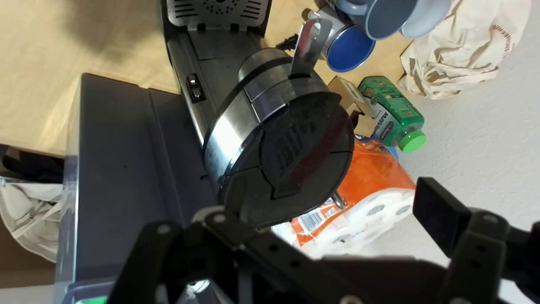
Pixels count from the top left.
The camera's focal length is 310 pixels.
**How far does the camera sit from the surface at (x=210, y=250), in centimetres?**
Approximately 11.4cm.

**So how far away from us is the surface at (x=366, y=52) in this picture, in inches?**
About 22.2in.

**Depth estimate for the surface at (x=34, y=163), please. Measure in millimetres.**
847mm, roughly.

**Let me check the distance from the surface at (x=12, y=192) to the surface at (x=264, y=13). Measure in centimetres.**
The distance is about 79.2cm.

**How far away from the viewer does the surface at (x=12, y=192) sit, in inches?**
The surface at (x=12, y=192) sits about 31.4in away.

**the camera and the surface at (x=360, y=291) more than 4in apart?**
No.

